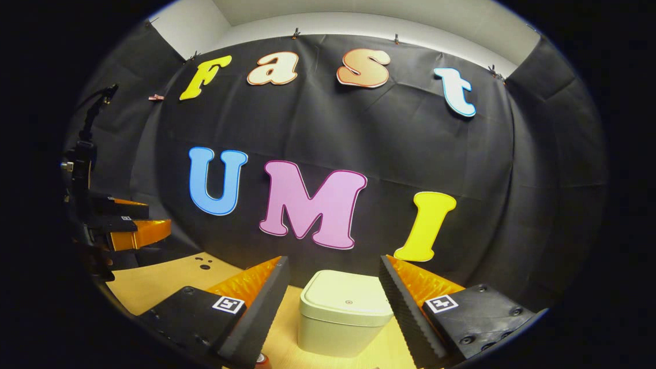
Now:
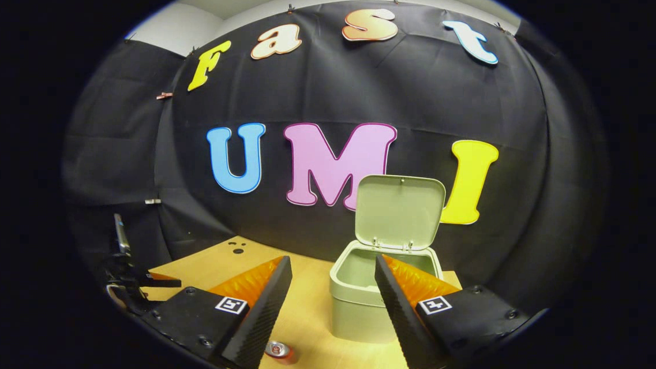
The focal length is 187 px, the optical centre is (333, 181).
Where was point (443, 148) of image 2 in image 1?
[406, 197]
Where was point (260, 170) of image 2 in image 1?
[237, 196]
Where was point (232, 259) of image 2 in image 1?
[199, 274]
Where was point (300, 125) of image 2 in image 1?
[281, 162]
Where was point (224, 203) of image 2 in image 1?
[195, 220]
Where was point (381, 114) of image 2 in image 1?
[356, 162]
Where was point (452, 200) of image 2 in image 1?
[410, 241]
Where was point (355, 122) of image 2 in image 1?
[331, 167]
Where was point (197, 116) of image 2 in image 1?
[183, 130]
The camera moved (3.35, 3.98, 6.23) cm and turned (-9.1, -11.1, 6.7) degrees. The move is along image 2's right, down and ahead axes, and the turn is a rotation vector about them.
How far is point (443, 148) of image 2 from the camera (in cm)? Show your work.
Match in image 1: (406, 197)
Lens distortion: too large to triangulate
Estimated depth ≈ 46.0 cm
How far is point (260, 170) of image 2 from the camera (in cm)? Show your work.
Match in image 1: (237, 196)
Lens distortion: too large to triangulate
Estimated depth ≈ 64.5 cm
